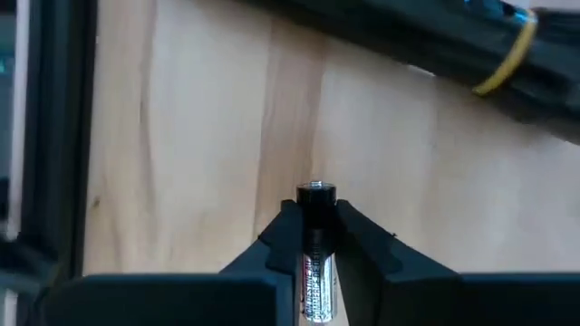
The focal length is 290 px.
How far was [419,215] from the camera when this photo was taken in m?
0.159

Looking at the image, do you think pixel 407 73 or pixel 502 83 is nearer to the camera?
pixel 502 83

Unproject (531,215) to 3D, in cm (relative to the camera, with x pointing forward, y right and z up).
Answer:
(15.6, 12.8, -2.7)

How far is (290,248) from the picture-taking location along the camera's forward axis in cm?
6.9

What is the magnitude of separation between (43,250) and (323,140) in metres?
0.154

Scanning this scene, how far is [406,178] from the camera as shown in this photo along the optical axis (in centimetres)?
15.8

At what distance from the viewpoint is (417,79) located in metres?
0.157

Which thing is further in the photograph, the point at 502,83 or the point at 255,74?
the point at 255,74

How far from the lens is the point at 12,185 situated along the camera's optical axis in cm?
15.2

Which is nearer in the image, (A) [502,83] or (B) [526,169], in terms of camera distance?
(A) [502,83]

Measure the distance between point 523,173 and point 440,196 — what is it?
45 mm

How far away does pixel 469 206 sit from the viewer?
0.516 ft

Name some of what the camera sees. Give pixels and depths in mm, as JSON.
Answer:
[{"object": "battery", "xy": [315, 258], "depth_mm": 99}]

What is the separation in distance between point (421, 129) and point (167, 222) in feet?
0.491

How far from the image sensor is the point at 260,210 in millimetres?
162

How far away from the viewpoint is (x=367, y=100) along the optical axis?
0.520 feet

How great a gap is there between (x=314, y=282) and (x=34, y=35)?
181 millimetres

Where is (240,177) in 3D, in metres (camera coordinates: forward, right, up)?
(0.162, -0.029, -0.007)
